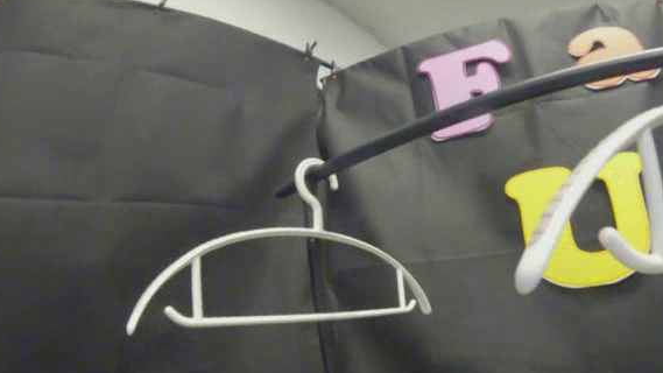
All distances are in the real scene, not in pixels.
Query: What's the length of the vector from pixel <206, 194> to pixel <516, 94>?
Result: ~75.3 centimetres.
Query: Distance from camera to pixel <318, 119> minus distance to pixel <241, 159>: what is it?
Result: ~28.8 centimetres.
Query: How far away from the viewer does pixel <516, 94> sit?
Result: ~28.1 centimetres.
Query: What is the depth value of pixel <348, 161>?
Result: ~41.7 centimetres.
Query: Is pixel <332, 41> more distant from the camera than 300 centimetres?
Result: No.
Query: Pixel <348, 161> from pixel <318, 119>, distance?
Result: ~89.7 centimetres.
